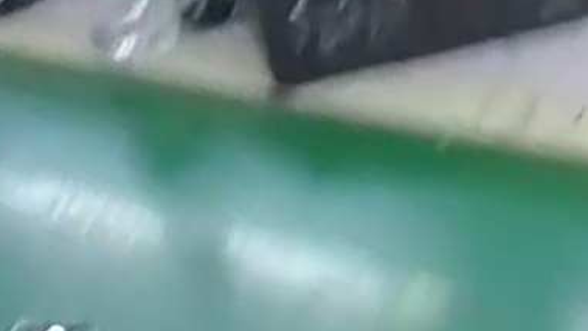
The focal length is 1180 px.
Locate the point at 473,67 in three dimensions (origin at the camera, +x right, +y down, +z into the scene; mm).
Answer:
(121, -66, 790)

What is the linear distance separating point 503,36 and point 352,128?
0.131 metres

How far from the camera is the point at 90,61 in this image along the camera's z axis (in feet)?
2.915

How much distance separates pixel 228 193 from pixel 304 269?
0.086m

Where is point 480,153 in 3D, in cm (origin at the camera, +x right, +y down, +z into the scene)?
(11.6, -0.7, 73.4)

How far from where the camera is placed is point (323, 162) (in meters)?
0.814

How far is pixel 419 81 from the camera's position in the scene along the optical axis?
0.791 meters

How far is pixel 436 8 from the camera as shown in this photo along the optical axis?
31.37 inches

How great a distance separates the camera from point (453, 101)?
2.490 feet

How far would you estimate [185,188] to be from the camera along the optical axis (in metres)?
0.937

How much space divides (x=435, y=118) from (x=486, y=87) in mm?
43

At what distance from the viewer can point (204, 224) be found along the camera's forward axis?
0.938 metres

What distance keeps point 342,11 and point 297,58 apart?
4.4cm

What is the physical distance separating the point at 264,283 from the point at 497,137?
23.6cm

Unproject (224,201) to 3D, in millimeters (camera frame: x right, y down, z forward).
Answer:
(-52, 27, 909)

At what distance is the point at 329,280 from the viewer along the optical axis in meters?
0.856

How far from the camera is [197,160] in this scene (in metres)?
0.912
